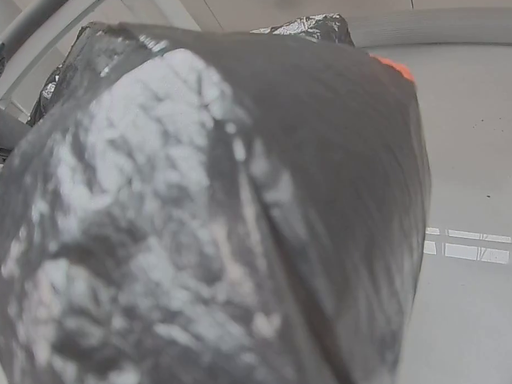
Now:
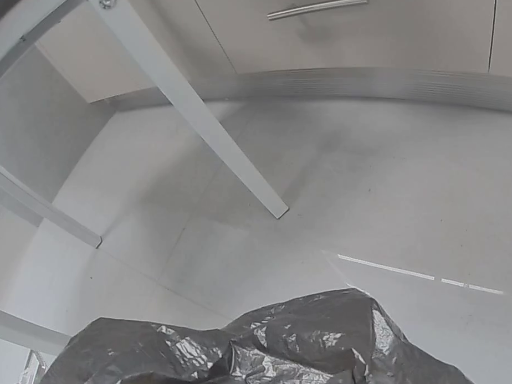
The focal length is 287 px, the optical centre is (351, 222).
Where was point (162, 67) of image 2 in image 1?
[184, 18]
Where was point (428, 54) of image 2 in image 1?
[367, 2]
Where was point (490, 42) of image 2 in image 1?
out of view
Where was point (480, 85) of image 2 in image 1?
[416, 24]
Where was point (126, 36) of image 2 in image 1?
out of view
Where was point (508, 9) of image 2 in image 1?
out of view
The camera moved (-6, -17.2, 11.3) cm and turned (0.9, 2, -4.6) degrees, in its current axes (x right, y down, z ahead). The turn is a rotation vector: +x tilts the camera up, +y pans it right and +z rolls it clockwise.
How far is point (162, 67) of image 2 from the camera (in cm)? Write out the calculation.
Same point in image 1: (184, 18)
Lens distortion: too large to triangulate
Depth ≈ 21.2 cm
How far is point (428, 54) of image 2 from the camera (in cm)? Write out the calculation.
Same point in image 1: (367, 2)
Lens distortion: too large to triangulate
Depth ≈ 35.9 cm
